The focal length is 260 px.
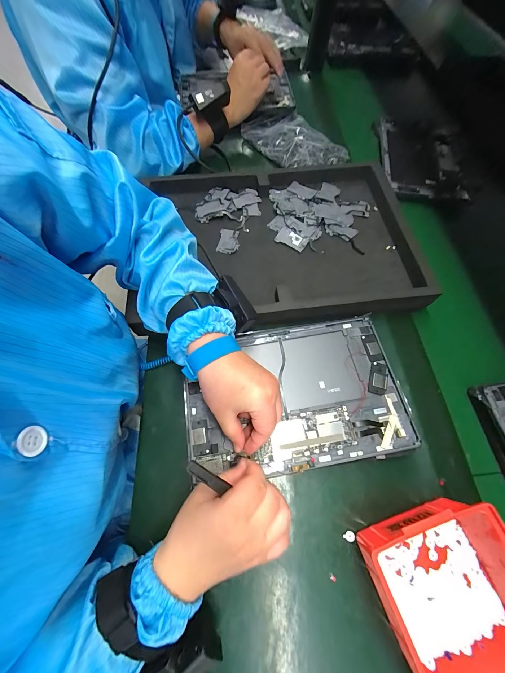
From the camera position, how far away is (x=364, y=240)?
0.425 metres

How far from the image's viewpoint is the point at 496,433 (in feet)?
0.996

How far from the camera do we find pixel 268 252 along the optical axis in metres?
0.418

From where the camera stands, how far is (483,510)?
0.756ft

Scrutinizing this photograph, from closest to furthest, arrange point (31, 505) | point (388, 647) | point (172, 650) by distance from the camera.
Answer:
point (31, 505), point (172, 650), point (388, 647)

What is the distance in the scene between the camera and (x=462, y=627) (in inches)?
9.43

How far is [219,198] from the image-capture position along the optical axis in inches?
17.45

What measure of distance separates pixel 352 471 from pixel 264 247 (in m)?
0.338

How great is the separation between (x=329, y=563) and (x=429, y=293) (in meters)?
0.344

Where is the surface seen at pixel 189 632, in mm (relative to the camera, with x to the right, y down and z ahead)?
(-52, 246, 215)

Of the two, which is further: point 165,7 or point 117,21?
point 165,7

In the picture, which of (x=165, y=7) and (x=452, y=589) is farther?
(x=165, y=7)

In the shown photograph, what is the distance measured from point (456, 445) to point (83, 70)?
0.690 m

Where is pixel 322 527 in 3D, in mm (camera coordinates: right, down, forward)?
(76, 208, 282)

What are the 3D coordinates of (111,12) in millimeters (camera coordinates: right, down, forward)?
(-188, -433, 346)

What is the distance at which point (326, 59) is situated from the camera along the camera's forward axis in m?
0.702

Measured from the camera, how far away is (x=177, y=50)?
1.773ft

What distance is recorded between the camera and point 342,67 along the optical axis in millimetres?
717

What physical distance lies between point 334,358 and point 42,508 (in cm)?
31.2

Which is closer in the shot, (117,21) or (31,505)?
(31,505)

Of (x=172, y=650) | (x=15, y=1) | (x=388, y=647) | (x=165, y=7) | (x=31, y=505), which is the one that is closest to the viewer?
(x=31, y=505)

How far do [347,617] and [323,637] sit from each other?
1.15 inches

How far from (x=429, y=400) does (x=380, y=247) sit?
0.240 meters
